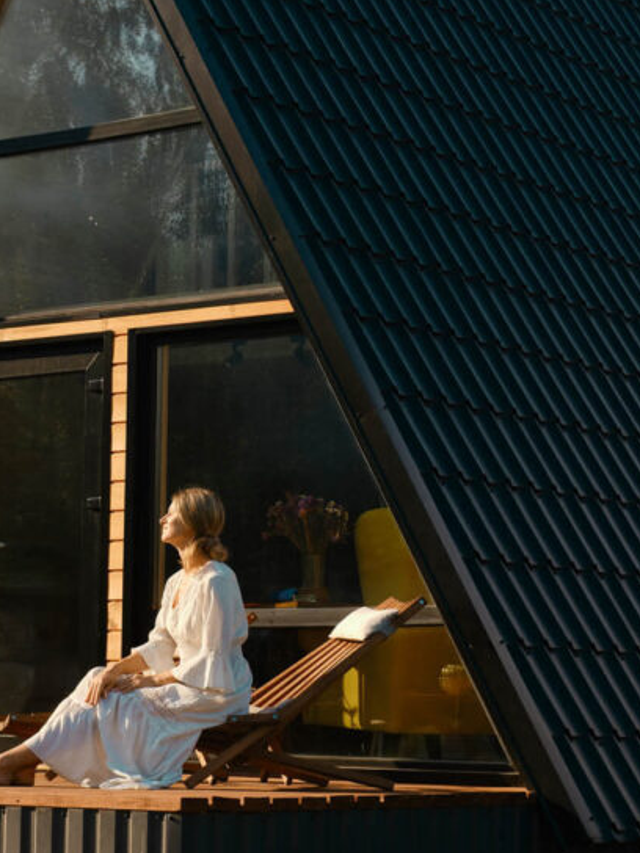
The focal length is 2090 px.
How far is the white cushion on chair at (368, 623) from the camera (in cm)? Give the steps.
Edge pixels: (332, 629), (395, 628)
Actual size ≈ 25.1 cm
Size in the image = √((395 − 332)² + (629 − 628)²) = 63 px
Distance = focal length × actual size ÷ size in the image = 2090 × 25.1 ÷ 63 = 832.7 cm
